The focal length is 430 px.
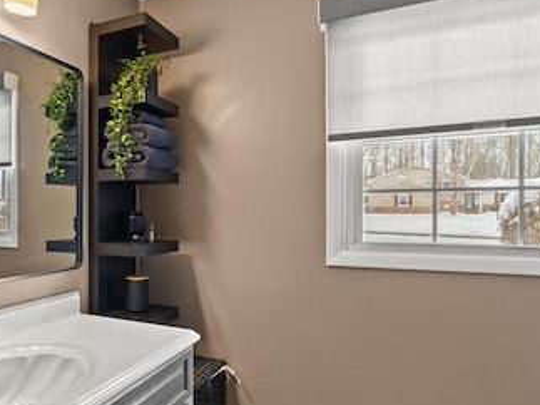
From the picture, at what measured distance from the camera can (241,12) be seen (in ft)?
6.35

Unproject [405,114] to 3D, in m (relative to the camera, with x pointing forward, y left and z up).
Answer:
(1.75, -0.47, 0.33)

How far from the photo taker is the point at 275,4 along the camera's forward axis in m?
1.90

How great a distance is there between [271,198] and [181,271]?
55 centimetres

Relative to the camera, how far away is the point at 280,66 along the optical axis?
1.89 m

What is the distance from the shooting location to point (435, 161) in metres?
1.87

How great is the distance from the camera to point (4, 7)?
130cm

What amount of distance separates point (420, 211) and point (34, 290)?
1.53m

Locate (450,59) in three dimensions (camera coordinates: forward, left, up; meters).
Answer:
(1.71, -0.61, 0.51)

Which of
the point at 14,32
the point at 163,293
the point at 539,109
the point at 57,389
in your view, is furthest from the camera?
the point at 163,293

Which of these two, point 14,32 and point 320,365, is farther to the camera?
point 320,365

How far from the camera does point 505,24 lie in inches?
65.9

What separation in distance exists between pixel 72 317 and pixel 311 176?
3.67 feet

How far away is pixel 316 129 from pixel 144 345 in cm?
109

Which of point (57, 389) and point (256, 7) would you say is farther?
point (256, 7)

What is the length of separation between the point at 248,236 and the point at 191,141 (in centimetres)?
52

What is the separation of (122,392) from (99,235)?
34.6 inches

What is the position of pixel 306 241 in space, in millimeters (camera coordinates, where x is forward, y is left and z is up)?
(1865, -128, -162)

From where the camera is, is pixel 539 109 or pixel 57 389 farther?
pixel 539 109

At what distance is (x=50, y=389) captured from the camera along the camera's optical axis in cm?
115

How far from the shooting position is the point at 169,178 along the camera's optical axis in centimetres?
188

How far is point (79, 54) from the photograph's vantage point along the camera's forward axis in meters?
1.69

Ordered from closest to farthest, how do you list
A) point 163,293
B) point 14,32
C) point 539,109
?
1. point 14,32
2. point 539,109
3. point 163,293
